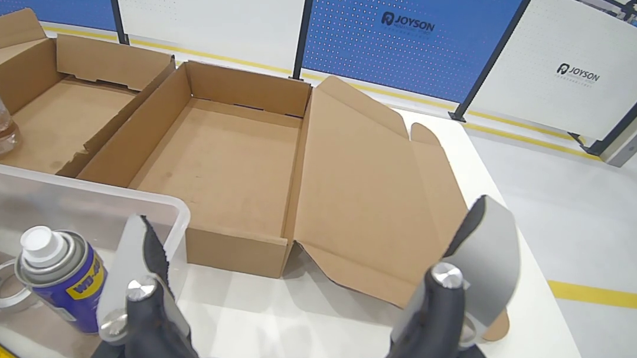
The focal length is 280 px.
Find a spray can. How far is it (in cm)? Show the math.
Location: (65, 278)
Opposite edges: (44, 302), (92, 246)
Apparent size = √((92 - 44)² + (302 - 246)²) = 74 px
Physical size ≈ 4.8 cm
Depth = focal length × physical size / apparent size = 280 × 4.8 / 74 = 18.2 cm
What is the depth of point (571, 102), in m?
2.230
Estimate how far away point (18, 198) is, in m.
0.238
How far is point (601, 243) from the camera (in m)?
1.591
